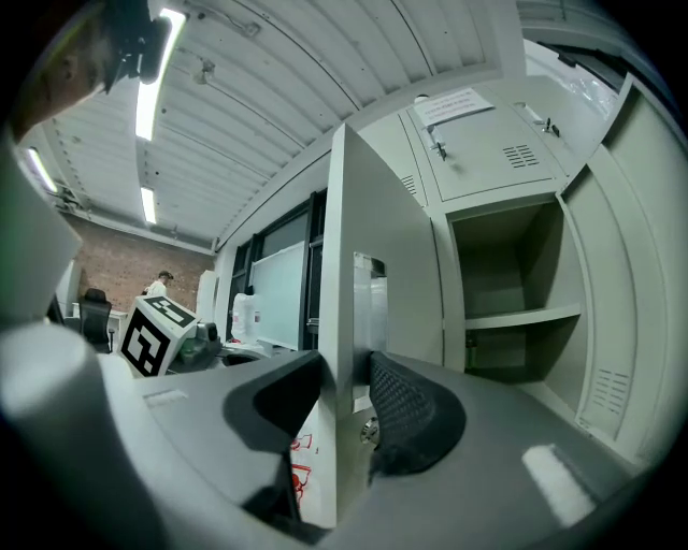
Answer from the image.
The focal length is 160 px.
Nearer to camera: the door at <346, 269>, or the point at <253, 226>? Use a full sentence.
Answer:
Checking the door at <346, 269> against the point at <253, 226>, the one with less depth is the door at <346, 269>.
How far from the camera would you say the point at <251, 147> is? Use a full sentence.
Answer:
The photo places the point at <251, 147> at a depth of 1.46 meters.
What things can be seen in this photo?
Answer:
Lockers, a gripper, ceiling lights, a marker cube, a chair, a person, a brick wall
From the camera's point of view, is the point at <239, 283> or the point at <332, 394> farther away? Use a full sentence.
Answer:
Of the point at <332, 394> and the point at <239, 283>, the more remote from the camera is the point at <239, 283>.
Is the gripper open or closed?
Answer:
The gripper is partly closed, with its fingers on either side of a door's edge.
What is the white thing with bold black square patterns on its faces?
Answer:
It is a cube-shaped box with printed visual markers on it.
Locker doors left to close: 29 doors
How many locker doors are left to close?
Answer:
29 doors
